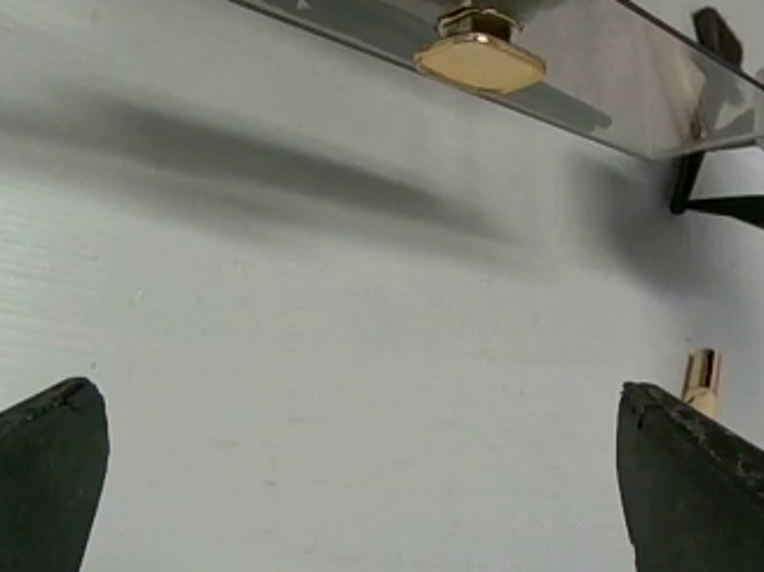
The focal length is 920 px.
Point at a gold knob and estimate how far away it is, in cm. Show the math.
Position in the image: (472, 55)
Edge pixels: (471, 89), (500, 12)
Size in pixels = √((500 − 471)² + (89 − 12)²) = 82 px
Real size ≈ 2.3 cm
Distance = focal length × real size ÷ size in pixels = 920 × 2.3 ÷ 82 = 25.8 cm
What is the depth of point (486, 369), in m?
0.436
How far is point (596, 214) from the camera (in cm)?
52.5
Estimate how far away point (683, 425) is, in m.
0.119
